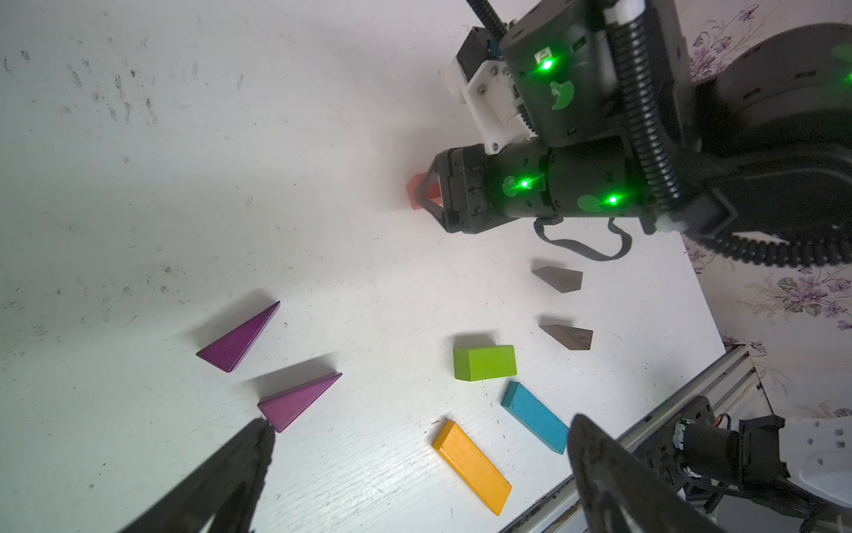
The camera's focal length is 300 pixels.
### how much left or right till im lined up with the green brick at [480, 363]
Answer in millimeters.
Roughly 62 mm to the right for the green brick at [480, 363].

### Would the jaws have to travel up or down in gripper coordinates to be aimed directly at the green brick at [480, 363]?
To aim directly at the green brick at [480, 363], the end effector must shift, in its own frame, down.

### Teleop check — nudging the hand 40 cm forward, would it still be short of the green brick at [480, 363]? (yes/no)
No.

